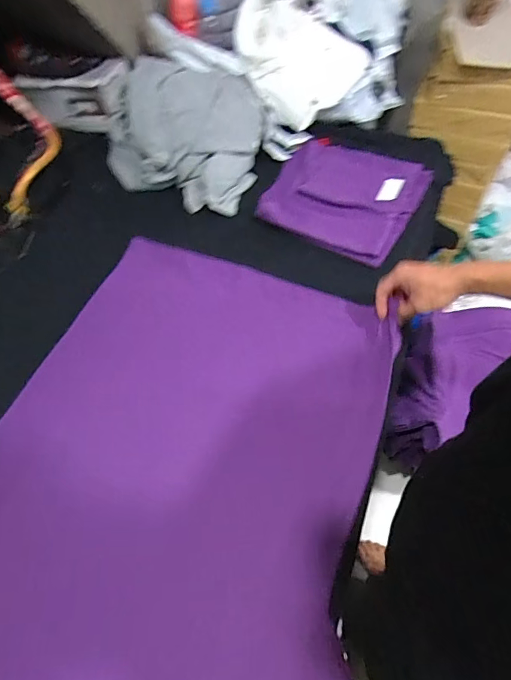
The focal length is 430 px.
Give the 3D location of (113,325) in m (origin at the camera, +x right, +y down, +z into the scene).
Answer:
(-0.235, -0.024, 0.714)

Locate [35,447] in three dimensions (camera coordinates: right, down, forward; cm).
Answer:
(-30.1, 14.7, 58.9)

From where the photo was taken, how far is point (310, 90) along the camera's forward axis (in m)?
0.910

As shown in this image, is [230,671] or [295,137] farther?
[295,137]

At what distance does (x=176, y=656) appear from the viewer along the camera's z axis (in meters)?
0.513

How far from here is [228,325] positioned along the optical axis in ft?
2.403

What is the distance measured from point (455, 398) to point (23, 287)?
0.968m

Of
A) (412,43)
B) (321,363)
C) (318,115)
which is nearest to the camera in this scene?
(321,363)

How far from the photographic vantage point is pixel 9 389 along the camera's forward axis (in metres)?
0.903

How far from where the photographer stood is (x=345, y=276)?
2.668 feet

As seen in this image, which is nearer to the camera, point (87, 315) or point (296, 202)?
point (87, 315)

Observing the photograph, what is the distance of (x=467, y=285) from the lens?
1.875ft

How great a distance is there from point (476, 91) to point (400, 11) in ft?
1.057

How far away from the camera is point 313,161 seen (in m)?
0.918

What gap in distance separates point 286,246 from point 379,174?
0.837 ft

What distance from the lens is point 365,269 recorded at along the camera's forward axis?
0.787 metres

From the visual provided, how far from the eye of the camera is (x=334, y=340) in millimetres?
703

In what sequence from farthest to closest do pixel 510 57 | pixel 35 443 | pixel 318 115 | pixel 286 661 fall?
pixel 510 57 > pixel 318 115 > pixel 35 443 > pixel 286 661

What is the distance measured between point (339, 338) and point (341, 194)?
319 mm

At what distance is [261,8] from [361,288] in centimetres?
65.2

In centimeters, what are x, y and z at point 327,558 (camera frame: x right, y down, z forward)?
(9.3, 28.4, 55.7)

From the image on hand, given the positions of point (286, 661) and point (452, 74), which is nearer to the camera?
point (286, 661)

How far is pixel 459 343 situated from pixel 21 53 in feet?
3.839
